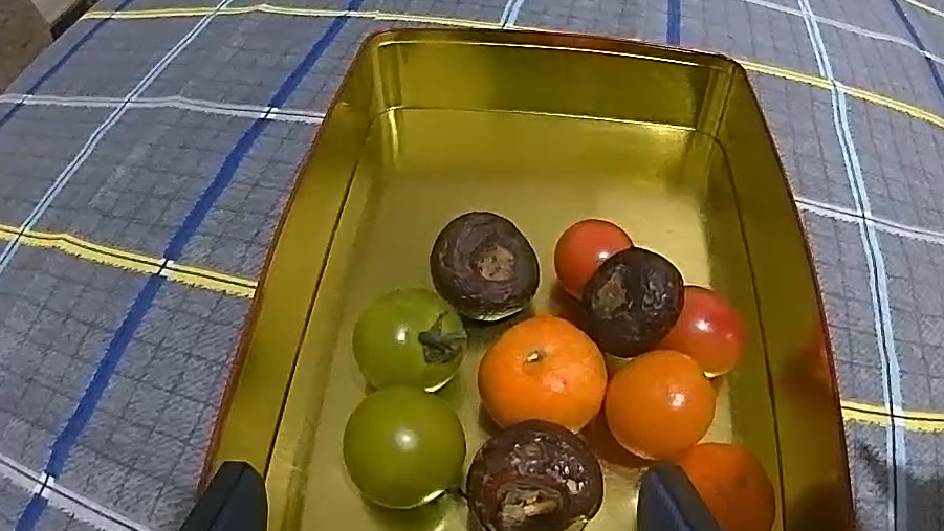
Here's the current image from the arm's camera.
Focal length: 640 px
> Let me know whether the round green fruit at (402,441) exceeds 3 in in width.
no
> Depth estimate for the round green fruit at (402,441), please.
18.0 cm
